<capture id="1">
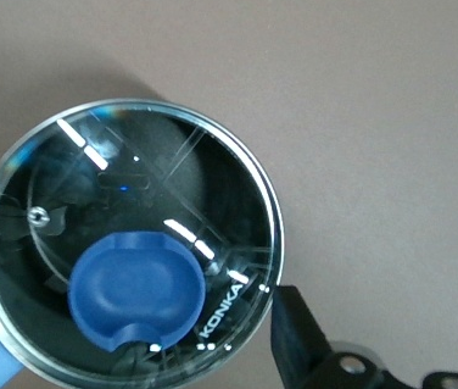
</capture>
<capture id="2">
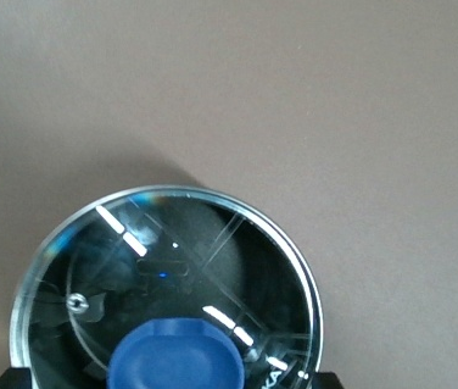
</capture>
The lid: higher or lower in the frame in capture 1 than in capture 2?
Higher
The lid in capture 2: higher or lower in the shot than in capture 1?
Lower
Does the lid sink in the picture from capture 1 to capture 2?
Yes
